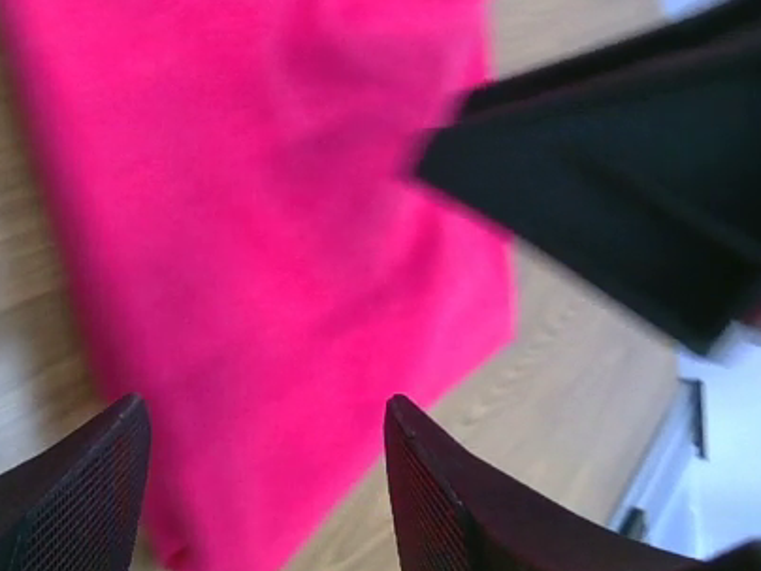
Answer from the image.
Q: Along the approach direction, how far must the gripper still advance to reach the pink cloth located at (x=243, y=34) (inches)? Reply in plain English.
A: Projected onto the approach axis, the distance from the fingertips to the pink cloth located at (x=243, y=34) comes to 4.5 inches.
